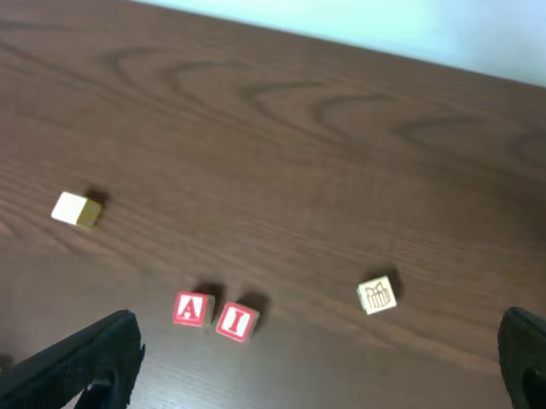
To push the cube located at (75, 210) away from the block located at (234, 327), which side of the cube located at (75, 210) does my hand go on, left or right, from the camera's view?
(1) left
(2) right
Answer: (2)
Seen from the camera, does reaching the cube located at (75, 210) from its left put the hand between the block located at (234, 327) and the cube located at (75, 210)?
(1) yes
(2) no
Answer: (2)
